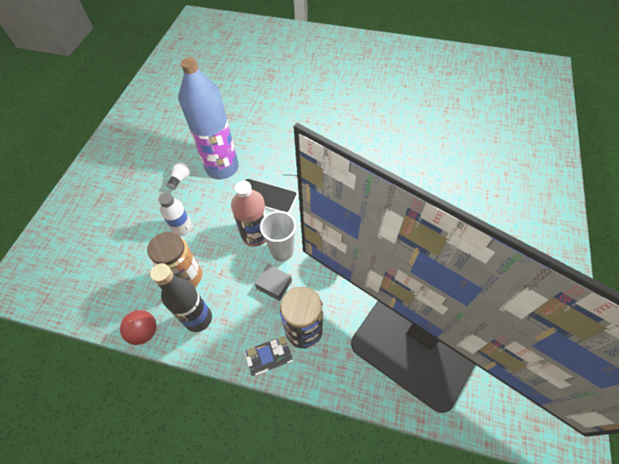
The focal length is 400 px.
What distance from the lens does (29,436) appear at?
126.7cm

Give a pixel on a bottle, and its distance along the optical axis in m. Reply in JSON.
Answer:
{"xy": [182, 299], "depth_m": 0.687}

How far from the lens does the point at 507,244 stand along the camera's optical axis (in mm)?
414

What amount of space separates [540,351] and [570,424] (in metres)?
0.201

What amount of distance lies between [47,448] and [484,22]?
2.885 meters

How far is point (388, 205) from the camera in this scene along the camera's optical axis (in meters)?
0.494

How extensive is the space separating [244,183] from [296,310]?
274 millimetres

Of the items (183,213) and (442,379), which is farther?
(183,213)

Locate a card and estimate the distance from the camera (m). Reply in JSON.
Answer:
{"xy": [268, 356], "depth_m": 0.786}

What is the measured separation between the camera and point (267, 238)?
0.793 meters

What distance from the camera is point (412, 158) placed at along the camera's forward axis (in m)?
1.039

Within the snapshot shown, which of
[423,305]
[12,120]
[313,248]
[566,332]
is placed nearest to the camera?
[566,332]

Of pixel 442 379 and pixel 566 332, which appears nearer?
pixel 566 332

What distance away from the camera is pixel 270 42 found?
1.298m

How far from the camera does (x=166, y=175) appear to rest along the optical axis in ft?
3.365

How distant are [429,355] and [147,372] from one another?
1.016 metres

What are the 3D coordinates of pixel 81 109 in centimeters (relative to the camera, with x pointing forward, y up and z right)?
(203.1, 63.0, -117.0)

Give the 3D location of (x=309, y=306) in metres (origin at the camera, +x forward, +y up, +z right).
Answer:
(0.682, -0.129, 0.000)

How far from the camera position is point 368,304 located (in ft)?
2.750

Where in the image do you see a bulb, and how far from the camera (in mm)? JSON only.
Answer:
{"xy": [177, 175], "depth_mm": 981}
